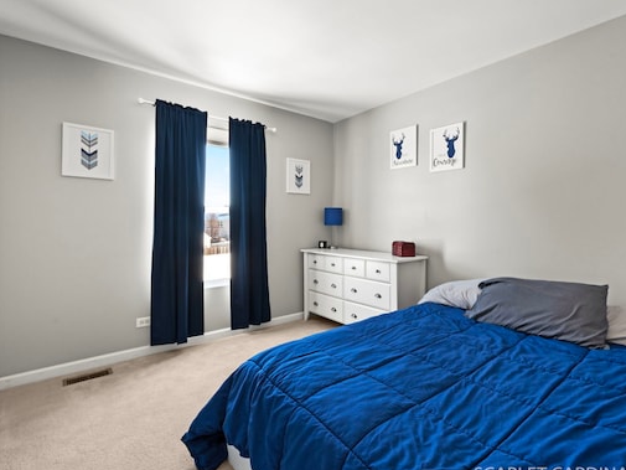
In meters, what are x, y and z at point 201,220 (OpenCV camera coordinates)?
(-1.07, -0.15, 3.33)

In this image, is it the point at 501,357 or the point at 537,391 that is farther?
the point at 501,357

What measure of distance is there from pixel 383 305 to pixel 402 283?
0.94ft

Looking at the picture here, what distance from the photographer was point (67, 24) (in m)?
2.39

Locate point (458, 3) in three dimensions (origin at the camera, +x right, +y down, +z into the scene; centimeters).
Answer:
(91, -145, 201)

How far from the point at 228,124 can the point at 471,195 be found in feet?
8.24

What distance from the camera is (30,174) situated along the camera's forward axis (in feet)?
8.70

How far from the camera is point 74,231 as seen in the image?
2.84m

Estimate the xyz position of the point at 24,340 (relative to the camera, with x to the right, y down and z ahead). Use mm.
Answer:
(-2147, 782, 2686)

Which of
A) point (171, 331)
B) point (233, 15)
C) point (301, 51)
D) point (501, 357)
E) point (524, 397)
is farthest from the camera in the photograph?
point (171, 331)

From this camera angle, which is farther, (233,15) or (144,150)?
(144,150)

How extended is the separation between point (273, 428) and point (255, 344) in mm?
2165

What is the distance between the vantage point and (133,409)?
2297mm

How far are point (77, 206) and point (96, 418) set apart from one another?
1.60 m

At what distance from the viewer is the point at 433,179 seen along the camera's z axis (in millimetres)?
3264

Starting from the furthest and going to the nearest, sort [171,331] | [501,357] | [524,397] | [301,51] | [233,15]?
[171,331], [301,51], [233,15], [501,357], [524,397]

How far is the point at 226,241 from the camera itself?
3689 millimetres

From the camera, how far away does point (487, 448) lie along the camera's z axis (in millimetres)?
991

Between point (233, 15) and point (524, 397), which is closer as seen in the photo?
point (524, 397)

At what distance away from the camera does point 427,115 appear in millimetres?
3295

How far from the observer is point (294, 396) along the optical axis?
4.38ft

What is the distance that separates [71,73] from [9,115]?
544mm

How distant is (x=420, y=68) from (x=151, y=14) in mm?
2125
